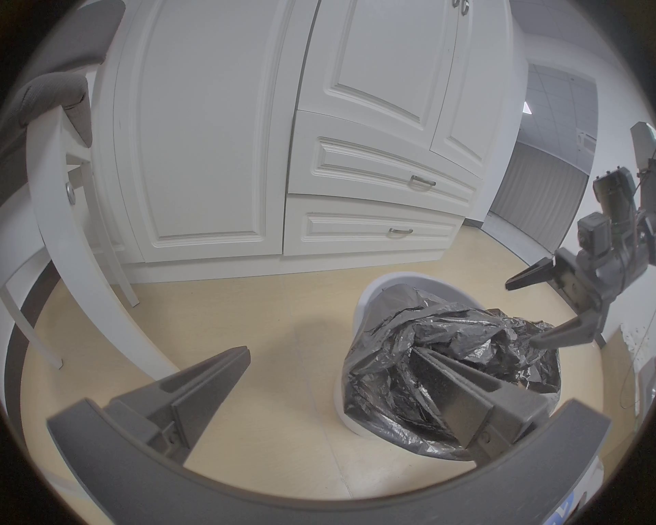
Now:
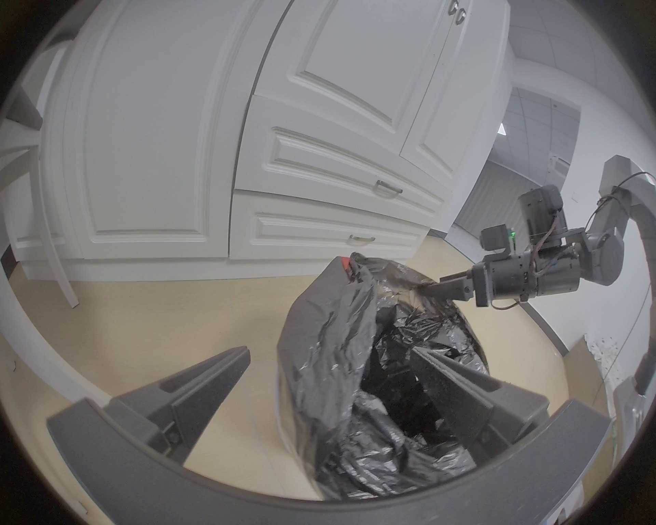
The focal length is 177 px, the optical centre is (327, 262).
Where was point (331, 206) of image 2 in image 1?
[372, 203]
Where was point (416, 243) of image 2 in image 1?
[452, 232]
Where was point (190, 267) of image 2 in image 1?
[247, 265]
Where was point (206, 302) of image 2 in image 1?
[264, 295]
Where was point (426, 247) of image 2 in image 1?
[463, 237]
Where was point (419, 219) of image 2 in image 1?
[454, 209]
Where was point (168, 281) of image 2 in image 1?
[226, 278]
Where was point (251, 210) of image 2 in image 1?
[303, 211]
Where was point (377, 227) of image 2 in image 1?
[414, 220]
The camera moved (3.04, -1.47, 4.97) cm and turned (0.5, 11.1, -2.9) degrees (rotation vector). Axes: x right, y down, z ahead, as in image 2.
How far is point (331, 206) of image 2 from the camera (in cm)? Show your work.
In image 1: (372, 203)
Lens distortion: small
Without the rotation = (372, 203) rotated by (-0.5, -11.1, 2.9) degrees = (339, 208)
Parallax in x = 339 - 331 = 8 px, too small to triangulate
Depth by eye ≈ 45.4 cm
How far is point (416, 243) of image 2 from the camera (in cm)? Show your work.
In image 1: (452, 232)
Lens distortion: too large to triangulate
Depth by eye ≈ 76.7 cm
